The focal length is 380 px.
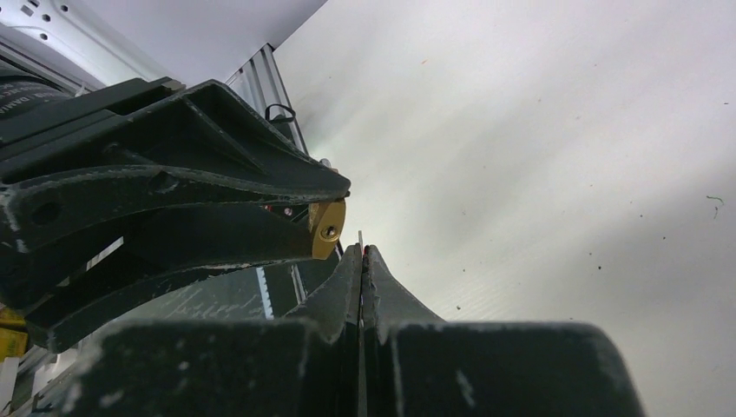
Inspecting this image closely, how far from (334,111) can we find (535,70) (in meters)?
0.272

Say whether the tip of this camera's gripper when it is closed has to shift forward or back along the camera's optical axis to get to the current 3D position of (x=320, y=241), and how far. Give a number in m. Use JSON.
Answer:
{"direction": "forward", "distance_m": 0.035}

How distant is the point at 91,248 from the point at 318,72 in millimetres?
513

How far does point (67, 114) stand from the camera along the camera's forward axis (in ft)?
0.421

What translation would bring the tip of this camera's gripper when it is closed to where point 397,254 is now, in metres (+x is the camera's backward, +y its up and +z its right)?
(-0.258, -0.032, 0.036)

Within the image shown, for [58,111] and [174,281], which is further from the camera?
[174,281]

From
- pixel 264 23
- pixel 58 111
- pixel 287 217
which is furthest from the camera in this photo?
pixel 264 23

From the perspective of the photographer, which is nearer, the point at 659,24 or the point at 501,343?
the point at 501,343

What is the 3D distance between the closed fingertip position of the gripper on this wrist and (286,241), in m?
0.058

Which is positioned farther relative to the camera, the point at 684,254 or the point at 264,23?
the point at 264,23

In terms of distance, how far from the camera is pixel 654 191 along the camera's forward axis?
30.0 centimetres

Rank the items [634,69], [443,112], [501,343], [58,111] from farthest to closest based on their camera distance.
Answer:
[443,112]
[634,69]
[58,111]
[501,343]

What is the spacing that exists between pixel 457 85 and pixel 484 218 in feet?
0.566

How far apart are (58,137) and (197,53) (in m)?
0.682

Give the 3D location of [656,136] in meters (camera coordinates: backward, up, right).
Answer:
(-0.313, 0.062, 0.245)

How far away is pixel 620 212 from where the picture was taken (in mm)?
308

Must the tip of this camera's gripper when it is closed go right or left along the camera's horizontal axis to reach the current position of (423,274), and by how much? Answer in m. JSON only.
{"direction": "right", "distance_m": 0.060}

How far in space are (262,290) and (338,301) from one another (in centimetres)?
43.1

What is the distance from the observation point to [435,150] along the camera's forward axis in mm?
428

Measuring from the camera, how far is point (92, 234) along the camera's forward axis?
14.6cm

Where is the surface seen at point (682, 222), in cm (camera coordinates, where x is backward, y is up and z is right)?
(-28.4, -1.0, 24.1)

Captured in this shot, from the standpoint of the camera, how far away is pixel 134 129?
13.4 centimetres

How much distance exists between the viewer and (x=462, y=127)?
0.420 m

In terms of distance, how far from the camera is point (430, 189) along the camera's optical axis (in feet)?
1.358

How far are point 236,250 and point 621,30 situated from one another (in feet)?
1.338

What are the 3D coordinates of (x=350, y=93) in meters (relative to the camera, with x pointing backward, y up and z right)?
(-0.542, 0.168, -0.023)

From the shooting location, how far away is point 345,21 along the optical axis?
2.007 ft
